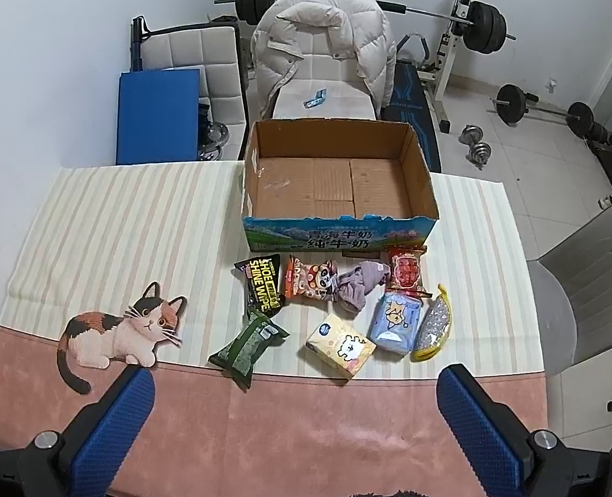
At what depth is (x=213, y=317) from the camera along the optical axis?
552 millimetres

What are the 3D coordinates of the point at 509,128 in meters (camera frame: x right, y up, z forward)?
(1.378, 0.824, 1.928)

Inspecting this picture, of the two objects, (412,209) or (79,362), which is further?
(412,209)

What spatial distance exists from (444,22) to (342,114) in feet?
4.022

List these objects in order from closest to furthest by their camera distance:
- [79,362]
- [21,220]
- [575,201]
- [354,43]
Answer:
[79,362]
[21,220]
[354,43]
[575,201]

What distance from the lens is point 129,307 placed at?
1.813 feet

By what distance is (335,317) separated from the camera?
0.515m

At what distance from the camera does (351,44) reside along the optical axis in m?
1.213

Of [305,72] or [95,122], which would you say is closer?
[95,122]

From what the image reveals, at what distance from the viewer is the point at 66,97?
0.688 metres

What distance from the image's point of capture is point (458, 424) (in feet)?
0.307

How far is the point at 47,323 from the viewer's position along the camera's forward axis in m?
0.523

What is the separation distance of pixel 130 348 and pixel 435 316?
1.697ft

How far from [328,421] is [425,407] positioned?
15.7 centimetres

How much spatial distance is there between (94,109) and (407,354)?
1.043 meters

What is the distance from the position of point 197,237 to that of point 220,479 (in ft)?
1.417

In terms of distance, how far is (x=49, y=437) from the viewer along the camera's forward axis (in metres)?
0.063

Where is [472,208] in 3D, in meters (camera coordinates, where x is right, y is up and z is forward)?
(0.363, 0.090, 0.686)

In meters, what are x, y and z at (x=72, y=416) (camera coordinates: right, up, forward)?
(-0.407, -0.289, 0.441)

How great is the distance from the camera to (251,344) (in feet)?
1.603

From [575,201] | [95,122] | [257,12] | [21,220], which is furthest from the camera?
[575,201]

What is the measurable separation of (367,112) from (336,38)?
34.1 centimetres

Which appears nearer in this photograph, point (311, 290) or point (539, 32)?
point (311, 290)
